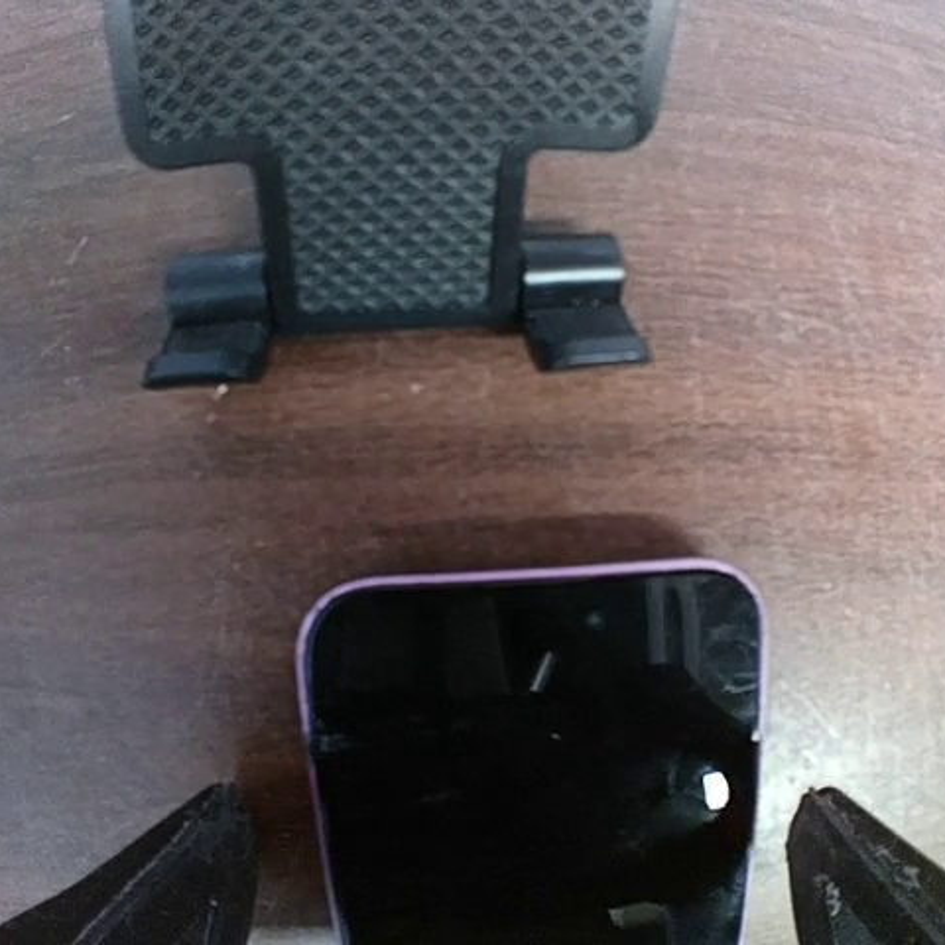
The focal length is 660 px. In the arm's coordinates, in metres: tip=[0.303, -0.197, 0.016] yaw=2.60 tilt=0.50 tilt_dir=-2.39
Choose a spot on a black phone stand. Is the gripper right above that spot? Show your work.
Black phone stand: at (390, 178)
Spot straight below the gripper: (522, 835)
Error right in the picture ~ -0.021 m
Error up in the picture ~ 0.091 m
Picture right, in the arm's axes = (cos(yaw), sin(yaw)) = (cos(2.60), sin(2.60)) = (-0.857, 0.516)
Picture up, in the arm's axes = (-sin(yaw), cos(yaw)) = (-0.516, -0.857)
Move = error right * picture right + error up * picture up = -0.021 * (-0.857, 0.516) + 0.091 * (-0.516, -0.857) = (-0.029, -0.089) m
New position = tip + move = (0.303, -0.197) + (-0.029, -0.089) = (0.274, -0.286) m
Length of the move = sqrt((-0.029)**2 + (-0.089)**2) = 0.094 m
Lined up (within 0.02 m)? 0.094 >= 0.02, so no
